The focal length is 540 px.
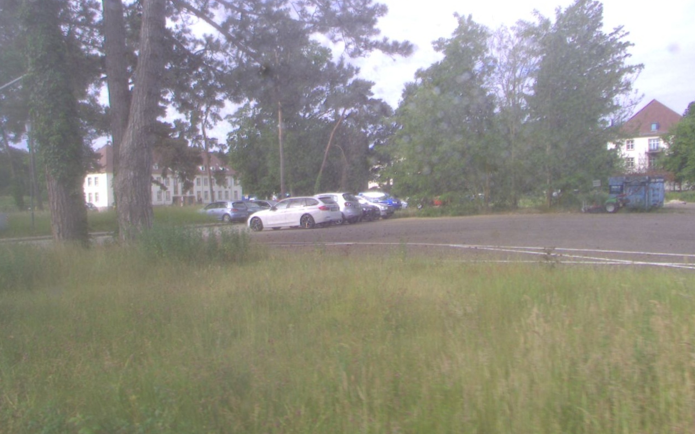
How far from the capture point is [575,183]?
26.0m

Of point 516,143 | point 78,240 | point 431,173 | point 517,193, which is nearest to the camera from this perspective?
point 78,240

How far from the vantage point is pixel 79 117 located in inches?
446

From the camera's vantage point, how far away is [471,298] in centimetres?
540

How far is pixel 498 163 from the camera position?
2825 centimetres

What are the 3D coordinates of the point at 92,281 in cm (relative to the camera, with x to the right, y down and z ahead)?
(-335, 82, 697)

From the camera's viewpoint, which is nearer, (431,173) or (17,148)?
(431,173)

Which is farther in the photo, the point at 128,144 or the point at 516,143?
the point at 516,143

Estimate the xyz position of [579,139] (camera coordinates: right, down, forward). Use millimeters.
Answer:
(12472, -3987, 29514)

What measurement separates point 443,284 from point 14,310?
15.3ft

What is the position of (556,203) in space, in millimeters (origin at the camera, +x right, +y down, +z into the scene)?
(12037, -771, 31636)

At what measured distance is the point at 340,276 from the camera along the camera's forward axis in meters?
7.00

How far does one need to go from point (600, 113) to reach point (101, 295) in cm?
2592

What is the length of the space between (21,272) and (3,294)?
0.42m

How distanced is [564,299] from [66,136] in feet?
33.2

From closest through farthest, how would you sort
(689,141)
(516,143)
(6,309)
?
(6,309), (516,143), (689,141)

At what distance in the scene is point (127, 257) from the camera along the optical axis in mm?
8860

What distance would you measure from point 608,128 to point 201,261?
25.9 meters

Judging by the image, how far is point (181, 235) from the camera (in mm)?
8758

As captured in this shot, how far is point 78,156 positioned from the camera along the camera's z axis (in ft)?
37.0

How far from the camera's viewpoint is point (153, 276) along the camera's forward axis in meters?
7.73

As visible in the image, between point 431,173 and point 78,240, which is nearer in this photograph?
point 78,240

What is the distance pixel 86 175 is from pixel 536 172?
2435 cm
